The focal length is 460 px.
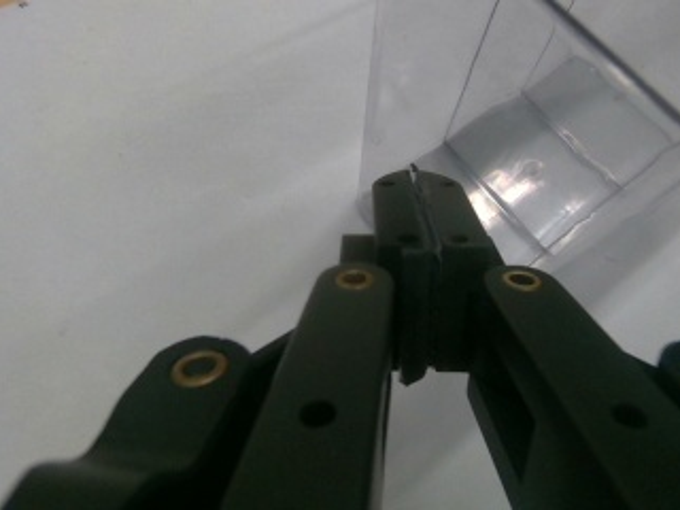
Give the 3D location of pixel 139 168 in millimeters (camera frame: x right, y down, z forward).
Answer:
(-67, -29, 161)

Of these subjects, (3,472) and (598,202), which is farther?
(598,202)

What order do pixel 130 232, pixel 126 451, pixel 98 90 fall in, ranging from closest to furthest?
pixel 126 451 → pixel 130 232 → pixel 98 90

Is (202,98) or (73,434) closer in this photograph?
(73,434)

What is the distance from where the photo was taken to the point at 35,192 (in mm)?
156

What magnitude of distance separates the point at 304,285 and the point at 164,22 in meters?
0.12

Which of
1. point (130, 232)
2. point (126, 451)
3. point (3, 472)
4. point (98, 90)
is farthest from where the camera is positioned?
point (98, 90)

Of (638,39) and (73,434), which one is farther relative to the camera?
(638,39)

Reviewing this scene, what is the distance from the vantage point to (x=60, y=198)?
0.511ft

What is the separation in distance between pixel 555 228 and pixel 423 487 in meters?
0.10

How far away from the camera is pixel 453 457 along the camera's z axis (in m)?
0.13

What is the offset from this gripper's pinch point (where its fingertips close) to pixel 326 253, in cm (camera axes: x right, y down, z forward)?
(-1.8, 0.4, 4.4)

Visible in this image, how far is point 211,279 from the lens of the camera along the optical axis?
147 mm

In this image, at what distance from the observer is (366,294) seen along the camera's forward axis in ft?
0.25

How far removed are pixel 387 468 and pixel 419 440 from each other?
0.01 metres

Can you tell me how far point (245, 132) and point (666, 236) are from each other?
6.11 inches

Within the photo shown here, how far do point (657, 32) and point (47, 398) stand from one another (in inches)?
10.57

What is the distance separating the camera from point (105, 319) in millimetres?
141

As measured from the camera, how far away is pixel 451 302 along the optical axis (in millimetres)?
87

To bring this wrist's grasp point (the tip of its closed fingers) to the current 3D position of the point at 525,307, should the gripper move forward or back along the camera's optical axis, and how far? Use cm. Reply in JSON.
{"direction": "back", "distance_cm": 3.5}

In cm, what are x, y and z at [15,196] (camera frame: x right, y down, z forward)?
(-10.3, -1.9, 15.6)

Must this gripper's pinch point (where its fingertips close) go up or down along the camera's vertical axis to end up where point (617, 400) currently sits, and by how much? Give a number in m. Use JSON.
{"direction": "down", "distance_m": 0.022}

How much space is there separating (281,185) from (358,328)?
9.9cm

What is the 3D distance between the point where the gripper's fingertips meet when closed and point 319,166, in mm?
65

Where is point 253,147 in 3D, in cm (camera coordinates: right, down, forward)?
(-3.0, -3.8, 16.5)

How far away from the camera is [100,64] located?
0.18m

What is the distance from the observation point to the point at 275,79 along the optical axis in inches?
6.95
